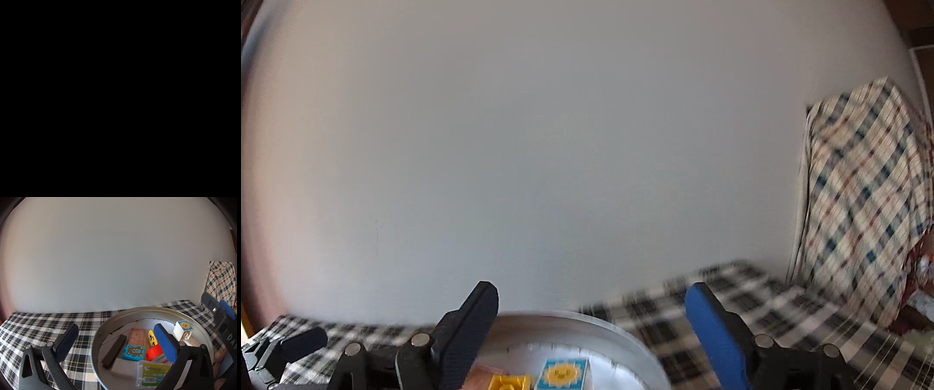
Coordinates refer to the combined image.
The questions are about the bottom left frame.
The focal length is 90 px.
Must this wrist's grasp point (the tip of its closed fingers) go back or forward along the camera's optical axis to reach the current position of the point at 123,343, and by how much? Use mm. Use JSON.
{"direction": "forward", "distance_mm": 52}

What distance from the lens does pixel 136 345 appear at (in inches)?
6.71

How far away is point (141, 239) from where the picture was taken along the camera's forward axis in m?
0.276

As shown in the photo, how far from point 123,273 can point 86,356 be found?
0.288 metres

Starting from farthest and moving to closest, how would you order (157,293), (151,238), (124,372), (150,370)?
(157,293) > (151,238) > (124,372) > (150,370)

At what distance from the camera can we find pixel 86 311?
36.2 centimetres

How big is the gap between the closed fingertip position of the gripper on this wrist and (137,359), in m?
0.083

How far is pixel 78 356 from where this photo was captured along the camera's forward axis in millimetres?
169

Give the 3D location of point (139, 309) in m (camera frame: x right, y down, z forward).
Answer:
(0.068, 0.029, 0.250)

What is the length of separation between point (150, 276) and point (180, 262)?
19.2 cm

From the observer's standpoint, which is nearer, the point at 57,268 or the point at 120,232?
the point at 120,232

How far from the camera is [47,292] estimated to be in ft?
1.009

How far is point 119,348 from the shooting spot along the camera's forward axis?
16.3 centimetres

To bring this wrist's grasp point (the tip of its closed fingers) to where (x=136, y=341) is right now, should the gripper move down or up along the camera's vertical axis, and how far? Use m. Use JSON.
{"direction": "down", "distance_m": 0.062}

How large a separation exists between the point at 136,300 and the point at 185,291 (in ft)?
1.028

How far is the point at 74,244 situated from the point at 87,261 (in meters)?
0.085

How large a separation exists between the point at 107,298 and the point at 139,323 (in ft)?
0.517

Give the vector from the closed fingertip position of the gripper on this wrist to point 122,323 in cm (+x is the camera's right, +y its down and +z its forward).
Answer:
(1.9, 3.6, 11.7)

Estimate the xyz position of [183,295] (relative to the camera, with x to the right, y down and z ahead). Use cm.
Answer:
(37.6, -1.7, 40.1)

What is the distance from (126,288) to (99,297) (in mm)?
112

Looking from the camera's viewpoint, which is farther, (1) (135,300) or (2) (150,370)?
(1) (135,300)

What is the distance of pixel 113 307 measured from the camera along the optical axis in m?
0.369

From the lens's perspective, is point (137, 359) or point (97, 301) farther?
point (97, 301)

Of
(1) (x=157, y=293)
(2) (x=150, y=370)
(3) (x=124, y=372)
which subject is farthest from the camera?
(1) (x=157, y=293)

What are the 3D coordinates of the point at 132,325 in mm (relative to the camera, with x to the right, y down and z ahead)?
(49, 80, 256)

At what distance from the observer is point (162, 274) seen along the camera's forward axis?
33.9 centimetres

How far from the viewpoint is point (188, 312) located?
0.309 metres
